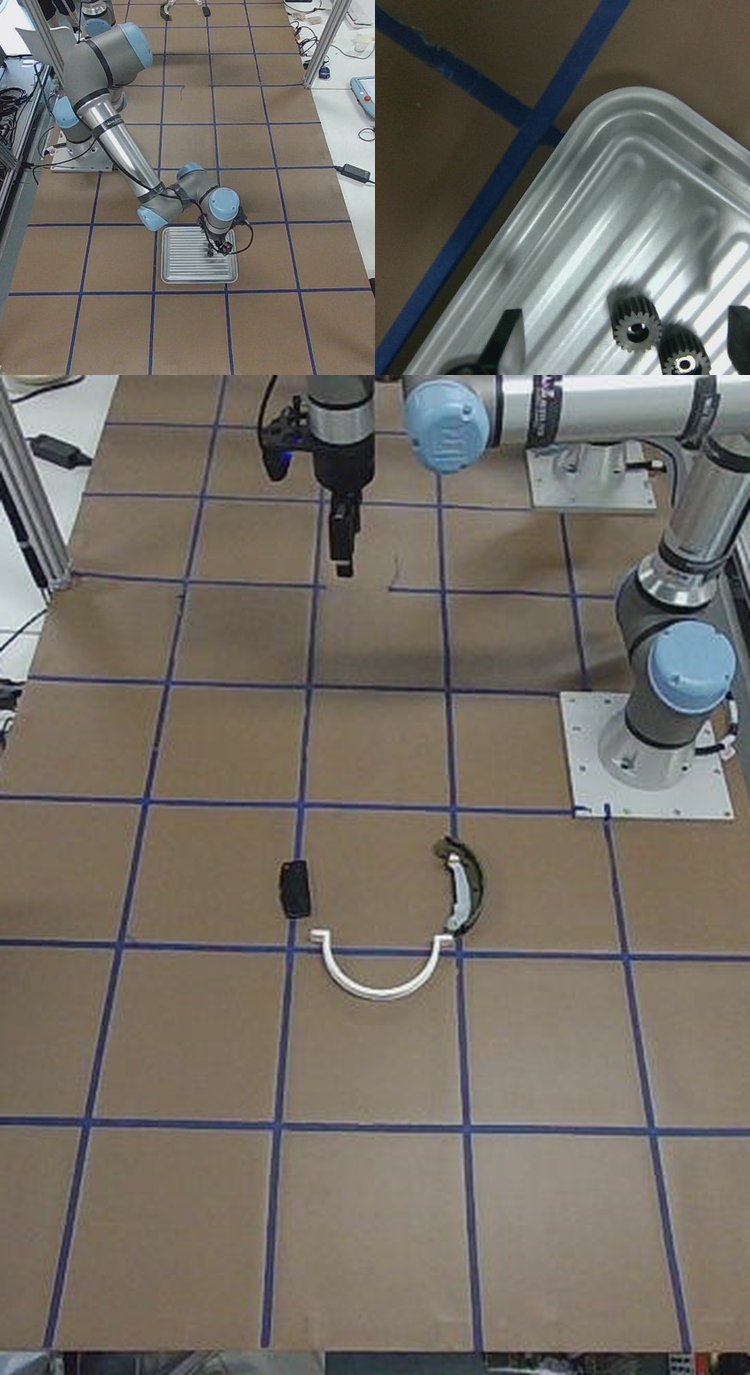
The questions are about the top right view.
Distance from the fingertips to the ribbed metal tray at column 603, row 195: six centimetres.
